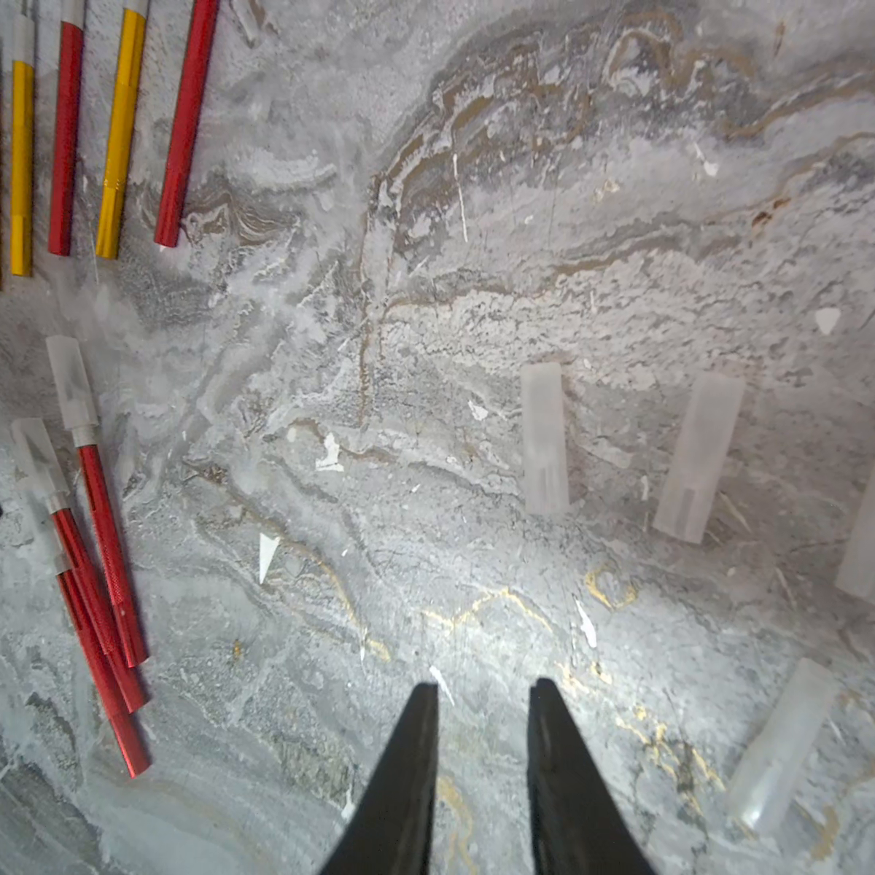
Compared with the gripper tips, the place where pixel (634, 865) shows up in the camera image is lower.
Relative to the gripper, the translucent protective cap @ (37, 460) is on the left.
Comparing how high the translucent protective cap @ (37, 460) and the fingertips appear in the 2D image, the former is higher.
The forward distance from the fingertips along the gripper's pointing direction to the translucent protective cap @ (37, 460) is 14.4cm.
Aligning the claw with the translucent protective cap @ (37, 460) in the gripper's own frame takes 22.3cm left and 3.1cm down.
